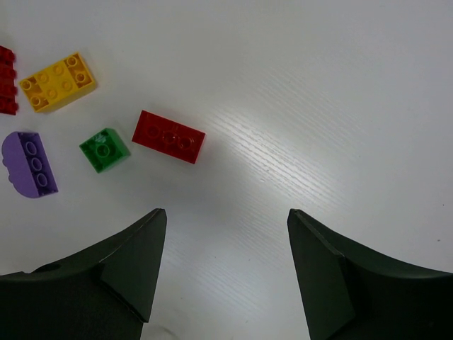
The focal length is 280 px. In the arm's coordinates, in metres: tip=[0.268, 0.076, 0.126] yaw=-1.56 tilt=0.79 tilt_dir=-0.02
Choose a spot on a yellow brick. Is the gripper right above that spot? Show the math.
Yellow brick: at (66, 81)
Where the gripper would land: (223, 185)
Gap right in the image: about -0.145 m
Gap up in the image: about 0.102 m
Image right, in the arm's axes = (cos(yaw), sin(yaw)) = (cos(-1.56), sin(-1.56)) = (0.011, -1.000)
Image up, in the arm's axes = (-sin(yaw), cos(yaw)) = (1.000, 0.011)
Move = gap right * image right + gap up * image up = -0.145 * (0.011, -1.000) + 0.102 * (1.000, 0.011) = (0.100, 0.146) m
Goal = tip + move = (0.268, 0.076) + (0.100, 0.146) = (0.368, 0.222) m
Distance to move = sqrt(0.100^2 + 0.146^2) = 0.177 m
Lined up (within 0.02 m)? 0.177 >= 0.02, so no
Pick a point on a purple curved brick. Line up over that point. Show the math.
Purple curved brick: at (25, 162)
Where the gripper would land: (223, 185)
Gap right in the image: about -0.182 m
Gap up in the image: about 0.026 m
Image right, in the arm's axes = (cos(yaw), sin(yaw)) = (cos(-1.56), sin(-1.56)) = (0.011, -1.000)
Image up, in the arm's axes = (-sin(yaw), cos(yaw)) = (1.000, 0.011)
Move = gap right * image right + gap up * image up = -0.182 * (0.011, -1.000) + 0.026 * (1.000, 0.011) = (0.024, 0.182) m
Goal = tip + move = (0.268, 0.076) + (0.024, 0.182) = (0.292, 0.258) m
Distance to move = sqrt(0.024^2 + 0.182^2) = 0.184 m
Lined up before moving (within 0.02 m)? 0.184 >= 0.02, so no
